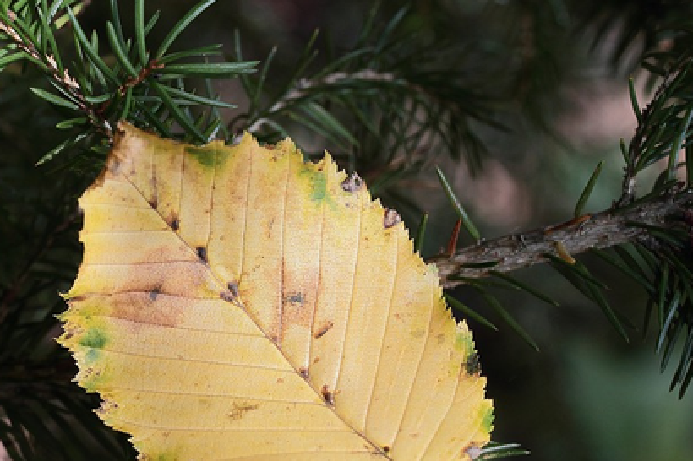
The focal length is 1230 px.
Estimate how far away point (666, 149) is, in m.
0.187
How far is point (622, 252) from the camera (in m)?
0.188
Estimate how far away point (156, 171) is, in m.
0.168
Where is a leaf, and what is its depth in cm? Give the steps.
Location: (266, 323)
Endpoints: (83, 208), (475, 455)
Size in the image = √((475 - 83)² + (455 - 208)²) = 463 px
Real size ≈ 6.4 cm
Distance = focal length · real size / size in the image = 1230 · 6.4 / 463 = 17.0 cm
